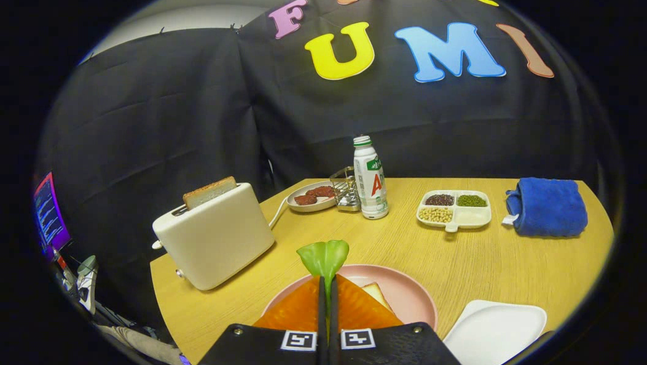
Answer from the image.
### Guess how far pixel (471, 180) is from the lens.
1: 49.4 centimeters 2: 96.4 centimeters 3: 25.3 centimeters
1

### How far away does pixel (475, 84) sit from the point where this was shot?
1: 179.4 centimeters 2: 44.5 centimeters 3: 89.3 centimeters
2

### Pixel (352, 96) or pixel (227, 65), farther from camera?
1: pixel (352, 96) 2: pixel (227, 65)
2

### Any idea how far pixel (196, 111) is from pixel (352, 96)?
1: 76.4 centimeters 2: 43.2 centimeters
1

### Out of pixel (497, 185) and pixel (273, 84), which is closer in?
1: pixel (497, 185) 2: pixel (273, 84)
1

### Find the distance between pixel (196, 111) and the camera.
1: 81.8 centimeters 2: 136.5 centimeters 3: 227.5 centimeters 4: 49.1 centimeters
1

